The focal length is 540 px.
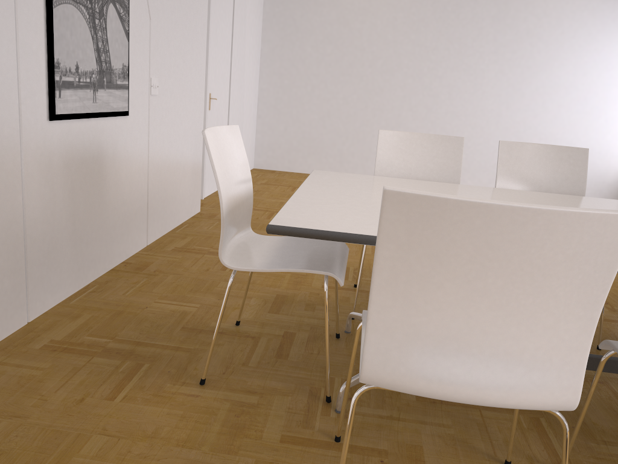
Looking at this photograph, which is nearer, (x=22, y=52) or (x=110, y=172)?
(x=22, y=52)

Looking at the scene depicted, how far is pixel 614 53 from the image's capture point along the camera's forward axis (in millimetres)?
6753

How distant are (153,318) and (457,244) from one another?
1858mm

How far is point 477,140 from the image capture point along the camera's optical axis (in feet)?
23.5

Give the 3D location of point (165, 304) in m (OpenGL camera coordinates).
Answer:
(-0.72, -0.42, -2.70)

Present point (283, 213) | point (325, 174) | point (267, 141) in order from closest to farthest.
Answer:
point (283, 213) < point (325, 174) < point (267, 141)

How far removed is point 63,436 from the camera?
165cm

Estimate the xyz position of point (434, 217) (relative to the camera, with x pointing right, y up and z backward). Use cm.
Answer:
(24, 1, -101)

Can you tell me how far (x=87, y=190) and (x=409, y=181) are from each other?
1.63 m

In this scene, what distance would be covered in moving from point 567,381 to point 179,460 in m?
1.10

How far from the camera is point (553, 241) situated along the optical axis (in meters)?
1.00

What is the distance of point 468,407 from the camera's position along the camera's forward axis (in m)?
2.00

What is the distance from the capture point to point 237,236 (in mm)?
2231

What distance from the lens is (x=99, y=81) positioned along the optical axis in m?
2.72

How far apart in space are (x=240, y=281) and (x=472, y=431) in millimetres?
1621

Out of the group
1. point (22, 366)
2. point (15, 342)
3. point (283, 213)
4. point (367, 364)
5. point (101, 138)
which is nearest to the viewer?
point (367, 364)

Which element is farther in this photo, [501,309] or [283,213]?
[283,213]

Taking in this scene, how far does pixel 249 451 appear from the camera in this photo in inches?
65.2

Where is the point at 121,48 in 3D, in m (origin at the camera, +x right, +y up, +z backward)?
(-1.02, 0.94, -2.91)

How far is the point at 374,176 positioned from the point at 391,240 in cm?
157

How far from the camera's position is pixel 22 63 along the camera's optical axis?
2.15 m

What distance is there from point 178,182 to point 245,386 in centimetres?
242

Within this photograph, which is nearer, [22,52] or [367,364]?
[367,364]
